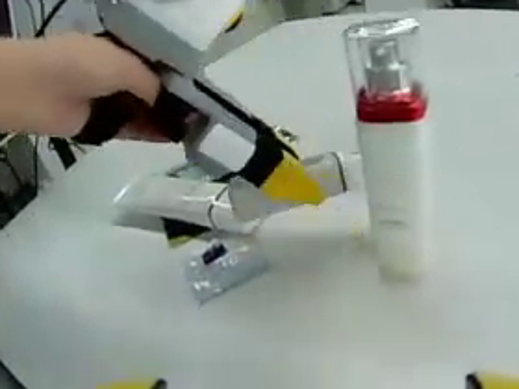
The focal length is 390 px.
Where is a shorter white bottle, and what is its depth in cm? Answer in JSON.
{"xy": [382, 45], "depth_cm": 18.0}
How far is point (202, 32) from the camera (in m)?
0.191
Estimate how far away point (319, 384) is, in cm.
21.4
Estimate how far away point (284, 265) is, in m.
0.300
